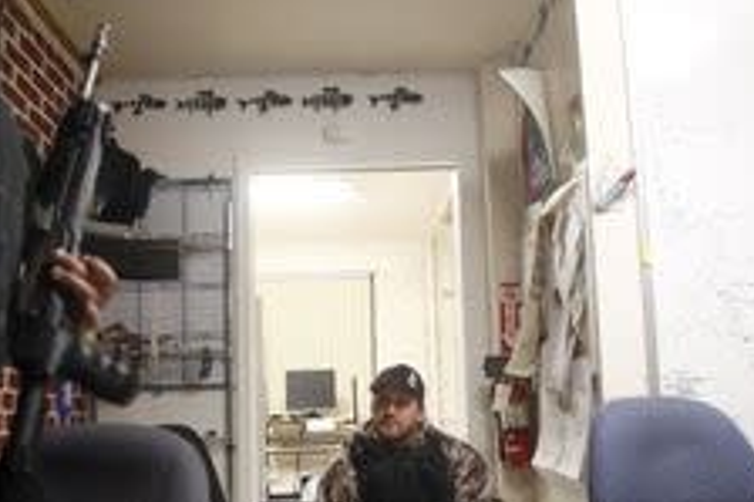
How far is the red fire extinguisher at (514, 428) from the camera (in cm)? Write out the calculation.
Opposite edges: (516, 378), (516, 469)
Real size ≈ 36.3 cm
Size in the image = 469 - 378 = 91 px
Focal length ≈ 840 px
Distance = focal length · real size / size in the image = 840 · 36.3 / 91 = 335.1 cm
